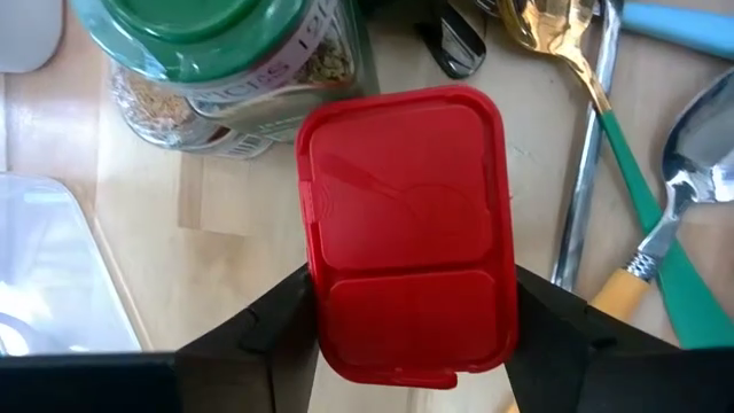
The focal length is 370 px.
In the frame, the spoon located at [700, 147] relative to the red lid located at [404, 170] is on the right.
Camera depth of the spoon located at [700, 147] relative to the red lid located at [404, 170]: farther.
